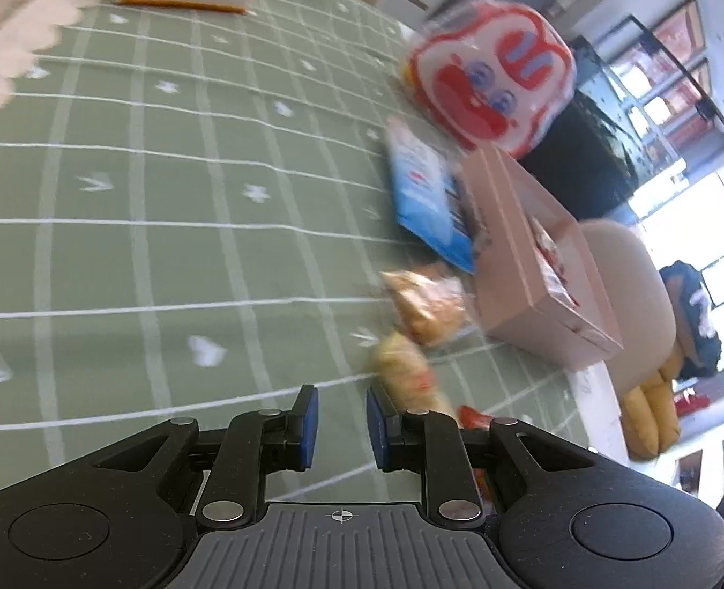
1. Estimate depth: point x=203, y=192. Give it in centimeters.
21.2 centimeters
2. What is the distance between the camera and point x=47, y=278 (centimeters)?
13.6 centimeters
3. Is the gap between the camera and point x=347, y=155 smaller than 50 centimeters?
Yes
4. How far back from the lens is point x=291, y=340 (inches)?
8.0 inches
